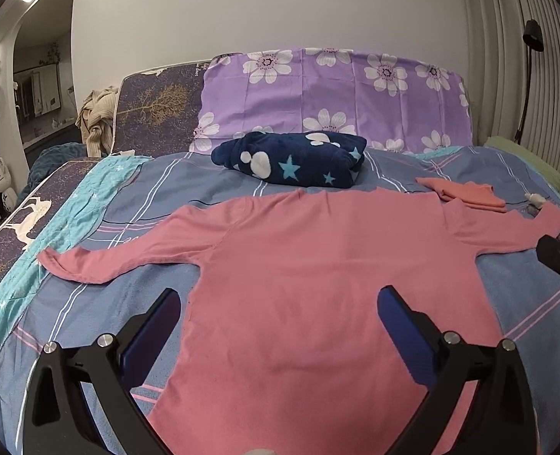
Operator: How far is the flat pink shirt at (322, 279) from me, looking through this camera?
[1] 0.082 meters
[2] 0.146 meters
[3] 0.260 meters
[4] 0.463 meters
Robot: 3
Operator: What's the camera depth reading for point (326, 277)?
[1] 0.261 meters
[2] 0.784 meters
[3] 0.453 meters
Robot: 1
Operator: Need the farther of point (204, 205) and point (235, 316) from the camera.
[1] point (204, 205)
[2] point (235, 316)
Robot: 1
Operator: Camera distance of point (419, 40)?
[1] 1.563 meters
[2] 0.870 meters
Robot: 2
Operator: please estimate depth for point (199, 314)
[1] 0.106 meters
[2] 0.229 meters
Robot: 2
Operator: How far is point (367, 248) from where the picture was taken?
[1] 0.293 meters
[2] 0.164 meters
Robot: 1
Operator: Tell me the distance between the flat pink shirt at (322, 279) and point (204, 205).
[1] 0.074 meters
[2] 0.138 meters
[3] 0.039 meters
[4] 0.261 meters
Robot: 4
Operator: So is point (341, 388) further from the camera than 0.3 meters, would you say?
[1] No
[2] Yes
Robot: 1
